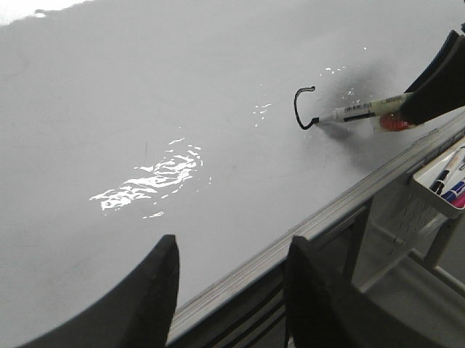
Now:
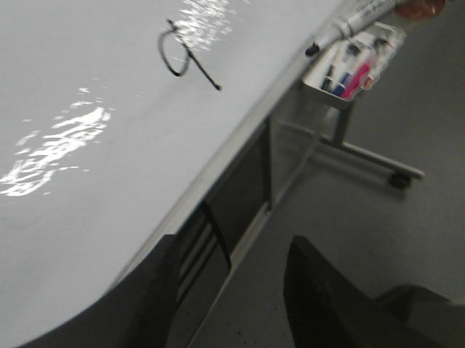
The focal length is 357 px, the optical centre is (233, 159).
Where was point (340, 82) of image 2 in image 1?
[453, 189]
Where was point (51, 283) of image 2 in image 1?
hidden
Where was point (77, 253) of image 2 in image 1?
hidden
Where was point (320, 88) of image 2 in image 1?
[430, 188]
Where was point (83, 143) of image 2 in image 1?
[214, 161]
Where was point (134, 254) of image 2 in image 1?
[223, 275]
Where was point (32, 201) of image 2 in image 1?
[163, 193]
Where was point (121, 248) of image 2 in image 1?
[215, 264]
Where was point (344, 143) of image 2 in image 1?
[436, 266]
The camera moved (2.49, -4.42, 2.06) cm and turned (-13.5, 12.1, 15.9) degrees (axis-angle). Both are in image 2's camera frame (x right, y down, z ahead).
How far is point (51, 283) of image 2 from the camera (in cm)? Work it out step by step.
Match in image 1: hidden, so can't triangulate
Depth by eye ≈ 25.9 cm
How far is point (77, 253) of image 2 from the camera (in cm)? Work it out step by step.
Match in image 1: hidden, so can't triangulate
Depth by eye ≈ 27.0 cm
